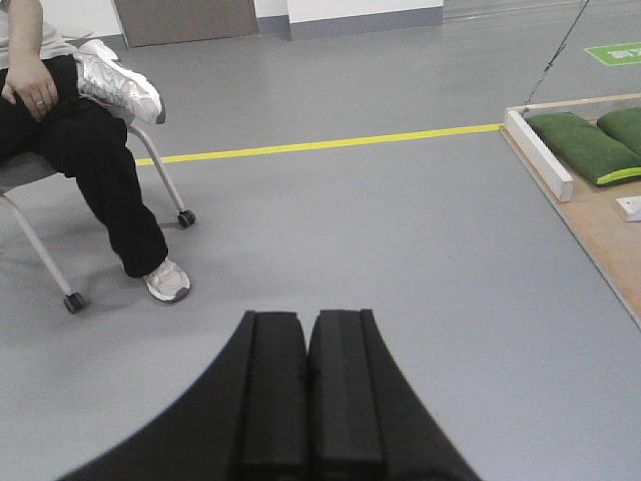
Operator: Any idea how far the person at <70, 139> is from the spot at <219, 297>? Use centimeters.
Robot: 56 cm
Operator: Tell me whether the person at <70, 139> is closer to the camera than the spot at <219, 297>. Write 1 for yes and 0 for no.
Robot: 1
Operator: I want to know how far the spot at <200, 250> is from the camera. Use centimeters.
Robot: 160 cm
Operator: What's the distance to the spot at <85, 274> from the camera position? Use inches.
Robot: 62 in
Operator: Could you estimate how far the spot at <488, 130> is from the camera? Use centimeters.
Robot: 200 cm
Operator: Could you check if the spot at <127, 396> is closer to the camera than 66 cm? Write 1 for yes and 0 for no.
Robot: 0
